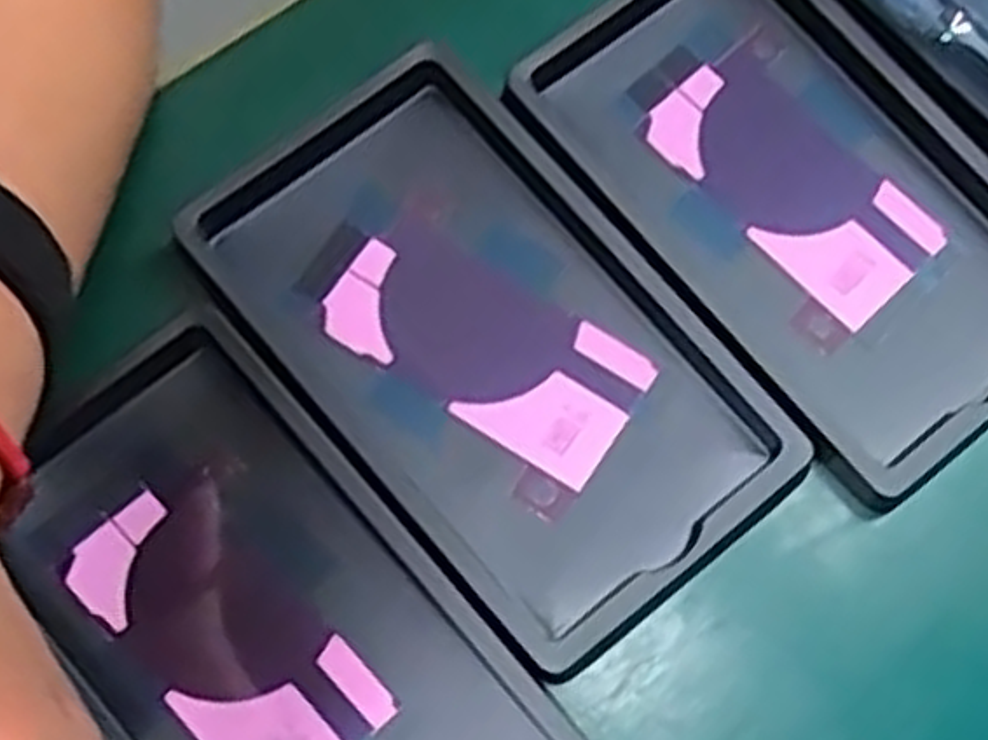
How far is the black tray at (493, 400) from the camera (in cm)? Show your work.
Opposite edges: (306, 132), (688, 574)
Actual size ≈ 15.5 cm
Size in the image = √((688 − 306)² + (574 − 132)²) = 584 px
Focal length ≈ 1210 px
Depth = focal length × actual size ÷ size in the image = 1210 × 15.5 ÷ 584 = 32.1 cm
